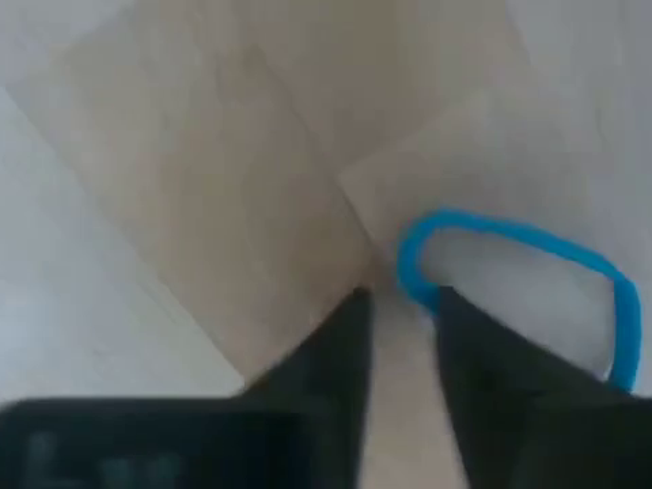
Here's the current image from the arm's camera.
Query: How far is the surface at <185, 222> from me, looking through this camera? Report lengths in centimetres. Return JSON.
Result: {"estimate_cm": 8}
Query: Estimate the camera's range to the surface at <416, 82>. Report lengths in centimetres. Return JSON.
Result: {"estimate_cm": 8}
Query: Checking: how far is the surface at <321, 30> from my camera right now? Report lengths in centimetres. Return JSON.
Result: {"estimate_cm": 7}
